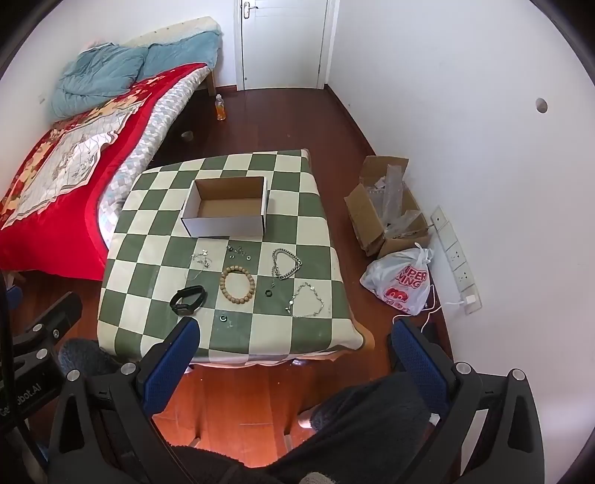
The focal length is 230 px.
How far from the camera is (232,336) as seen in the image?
15.65 inches

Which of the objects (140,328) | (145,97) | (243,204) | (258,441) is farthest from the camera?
(145,97)

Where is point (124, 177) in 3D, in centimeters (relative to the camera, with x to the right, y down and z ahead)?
(-59.0, -25.8, 59.5)

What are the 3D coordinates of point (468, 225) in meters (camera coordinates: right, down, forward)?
(0.620, -0.098, 0.650)

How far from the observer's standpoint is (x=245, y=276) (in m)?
0.461

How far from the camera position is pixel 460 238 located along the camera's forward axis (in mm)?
702

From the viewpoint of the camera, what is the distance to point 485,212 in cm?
56.4

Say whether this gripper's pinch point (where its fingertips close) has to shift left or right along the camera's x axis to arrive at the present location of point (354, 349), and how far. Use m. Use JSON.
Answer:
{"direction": "right", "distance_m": 0.121}

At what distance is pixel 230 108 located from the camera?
1720 millimetres

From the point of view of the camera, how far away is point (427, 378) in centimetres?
7.0

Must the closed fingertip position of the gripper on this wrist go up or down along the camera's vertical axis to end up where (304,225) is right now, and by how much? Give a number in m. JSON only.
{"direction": "up", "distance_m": 0.099}

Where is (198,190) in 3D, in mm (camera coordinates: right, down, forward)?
(-246, -155, 527)

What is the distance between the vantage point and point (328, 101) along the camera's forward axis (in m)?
1.890

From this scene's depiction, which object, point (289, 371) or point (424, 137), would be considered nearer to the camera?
point (289, 371)

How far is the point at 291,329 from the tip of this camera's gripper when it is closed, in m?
0.303

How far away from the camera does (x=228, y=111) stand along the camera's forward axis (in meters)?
1.689

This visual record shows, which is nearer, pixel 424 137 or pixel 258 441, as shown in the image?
pixel 258 441

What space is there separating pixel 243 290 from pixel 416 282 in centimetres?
62.3

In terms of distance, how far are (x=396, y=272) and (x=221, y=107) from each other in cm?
172.0

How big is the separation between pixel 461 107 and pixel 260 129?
1.369m

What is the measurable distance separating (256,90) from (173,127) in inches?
39.34

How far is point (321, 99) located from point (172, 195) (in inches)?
78.84

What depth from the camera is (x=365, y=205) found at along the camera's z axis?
0.943 m

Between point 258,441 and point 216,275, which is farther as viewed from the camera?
point 258,441

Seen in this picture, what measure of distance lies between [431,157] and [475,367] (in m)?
0.868

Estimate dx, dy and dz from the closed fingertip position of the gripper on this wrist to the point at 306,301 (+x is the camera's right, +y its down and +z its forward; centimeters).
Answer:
(1.9, 6.0, 31.4)

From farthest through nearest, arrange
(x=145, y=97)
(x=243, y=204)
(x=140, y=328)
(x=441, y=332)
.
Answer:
(x=145, y=97)
(x=441, y=332)
(x=243, y=204)
(x=140, y=328)
